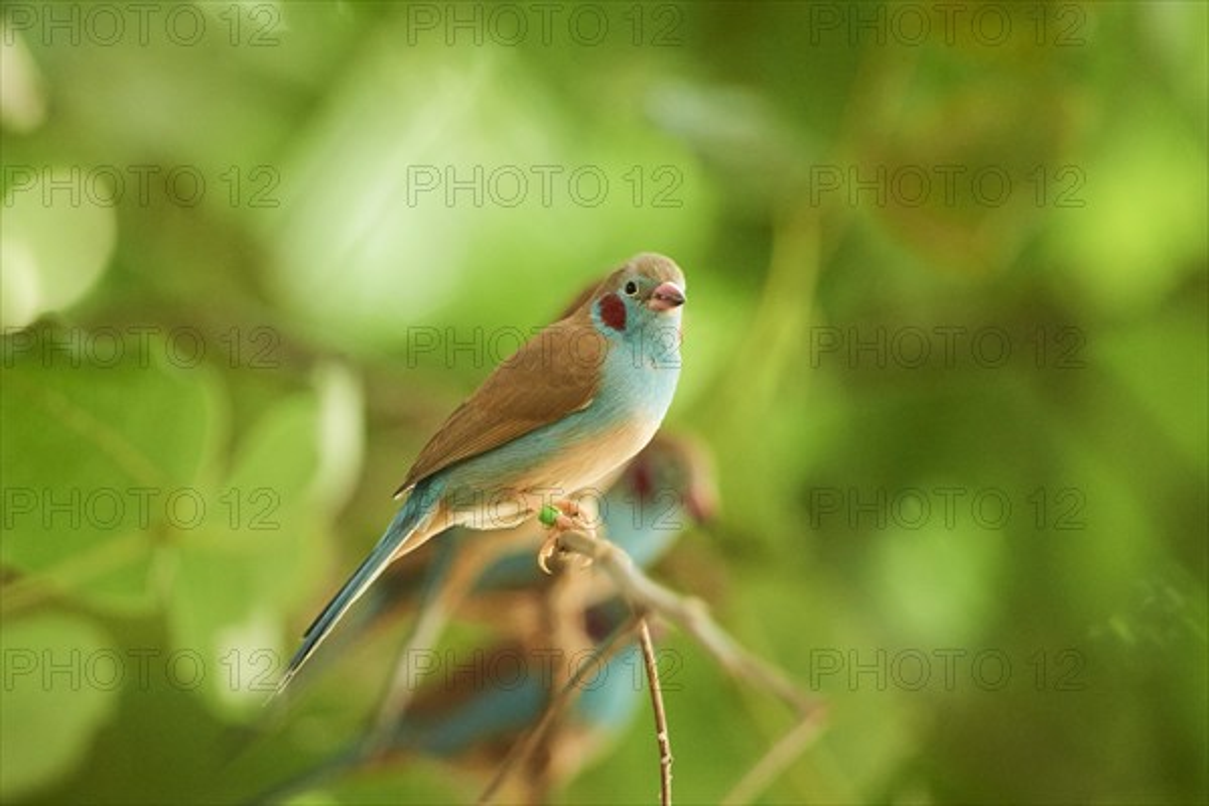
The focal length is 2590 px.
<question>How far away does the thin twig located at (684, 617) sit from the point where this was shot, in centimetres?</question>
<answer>Approximately 50 cm.</answer>
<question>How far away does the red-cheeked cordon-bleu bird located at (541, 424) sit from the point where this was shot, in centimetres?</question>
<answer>Approximately 52 cm.</answer>
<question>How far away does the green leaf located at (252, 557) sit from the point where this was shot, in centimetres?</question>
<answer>Approximately 68 cm.</answer>
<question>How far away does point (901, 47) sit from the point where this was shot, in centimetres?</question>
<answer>Approximately 89 cm.</answer>
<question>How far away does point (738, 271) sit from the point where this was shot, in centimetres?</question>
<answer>Approximately 91 cm.</answer>
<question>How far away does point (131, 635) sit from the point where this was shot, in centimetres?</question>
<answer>Approximately 88 cm.</answer>
